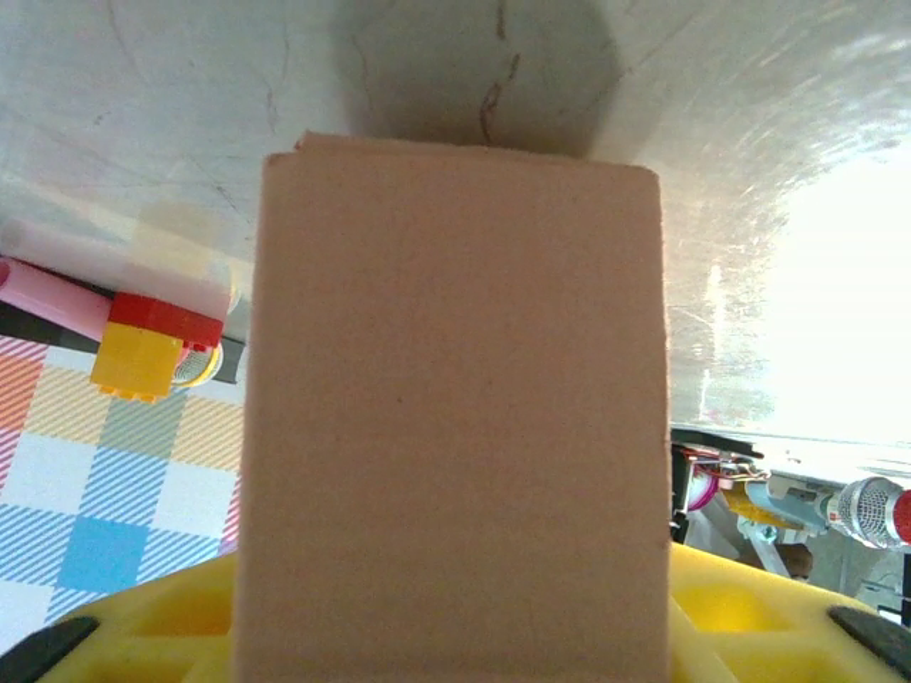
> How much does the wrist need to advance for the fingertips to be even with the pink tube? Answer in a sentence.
The remaining forward travel before the fingers are even with the pink tube is 21 cm.
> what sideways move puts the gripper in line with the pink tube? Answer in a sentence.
I need to move sideways to line up with the pink tube, and the move is 23 cm left.
